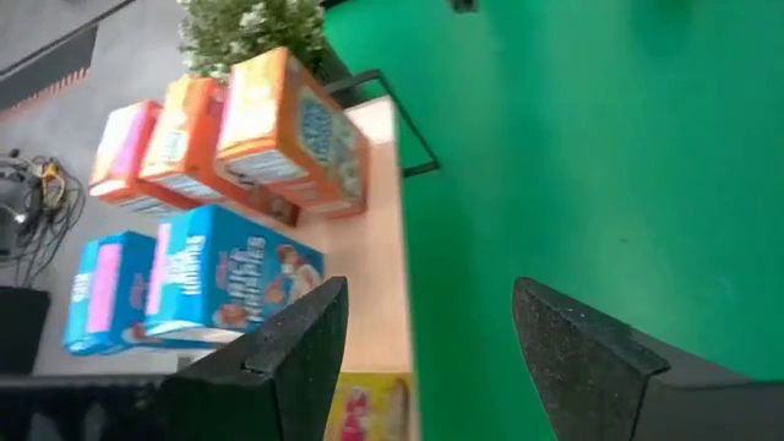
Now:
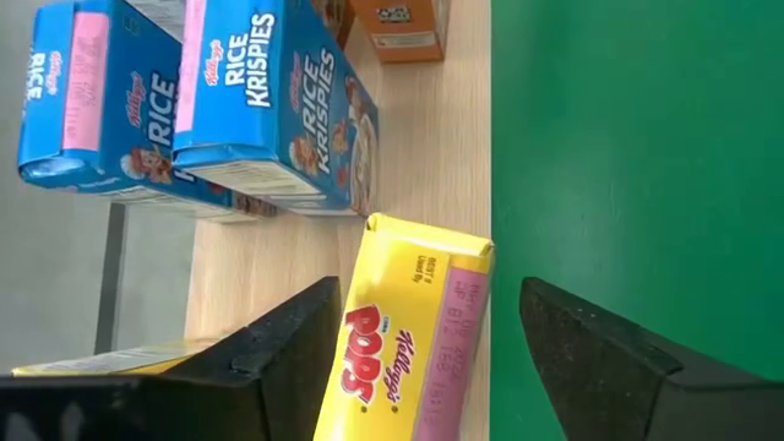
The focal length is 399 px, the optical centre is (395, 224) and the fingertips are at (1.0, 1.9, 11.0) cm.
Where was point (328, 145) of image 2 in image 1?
[262, 300]
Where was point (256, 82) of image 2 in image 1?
[191, 279]
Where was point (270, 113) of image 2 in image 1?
[199, 297]
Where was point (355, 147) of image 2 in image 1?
[293, 292]
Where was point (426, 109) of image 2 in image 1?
[357, 249]
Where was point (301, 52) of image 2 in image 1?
[228, 248]
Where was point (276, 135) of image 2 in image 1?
[202, 310]
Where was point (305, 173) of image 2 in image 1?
[231, 327]
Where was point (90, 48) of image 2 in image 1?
[107, 267]
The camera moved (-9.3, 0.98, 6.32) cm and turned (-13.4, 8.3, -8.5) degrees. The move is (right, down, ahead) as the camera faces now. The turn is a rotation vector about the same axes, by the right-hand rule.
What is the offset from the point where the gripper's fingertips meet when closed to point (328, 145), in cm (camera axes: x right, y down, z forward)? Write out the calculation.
Same point in image 1: (262, 300)
Lens distortion: small
With the camera's turn undone = (262, 300) rotated by (13.4, -8.3, 8.5) degrees = (193, 182)
Parallax in x = 193 - 328 = -135 px
Pixels from centre = 193 - 395 = -202 px
Depth = (focal length · move right - pixels from centre · move ahead) / parallax = (399 · (-9.3) - (-202) · 6.32) / (-135) = (-3710.7 - (-1276.64)) / (-135) = -2434.06 / (-135) = 18.0 cm
Right of the camera = (x - centre x) · depth / focal length = (328 - 395) · 18.0 / 399 = -3.0 cm
Down from the camera = (y - centre y) · depth / focal length = (145 - 224) · 18.0 / 399 = -3.6 cm
From the fingertips = (right, down, depth) - fingertips = (-3.0, -3.6, 18.0) - (1.0, 1.9, 11.0) = (-4.0, -5.5, 7.0) cm
If I closed now, would that point be between the fingertips? no
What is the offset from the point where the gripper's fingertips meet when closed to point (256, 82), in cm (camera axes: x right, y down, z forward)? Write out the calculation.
Same point in image 1: (191, 279)
Lens distortion: small
With the camera's turn undone = (191, 279) rotated by (13.4, -8.3, 8.5) degrees = (111, 148)
Parallax in x = 111 - 256 = -145 px
Pixels from centre = 111 - 395 = -284 px
Depth = (focal length · move right - pixels from centre · move ahead) / parallax = (399 · (-9.3) - (-284) · 6.32) / (-145) = (-3710.7 - (-1794.88)) / (-145) = -1915.82 / (-145) = 13.2 cm
Right of the camera = (x - centre x) · depth / focal length = (256 - 395) · 13.2 / 399 = -4.6 cm
Down from the camera = (y - centre y) · depth / focal length = (82 - 224) · 13.2 / 399 = -4.7 cm
From the fingertips = (right, down, depth) - fingertips = (-4.6, -4.7, 13.2) - (1.0, 1.9, 11.0) = (-5.6, -6.6, 2.2) cm
If I closed now, would that point be between the fingertips? no
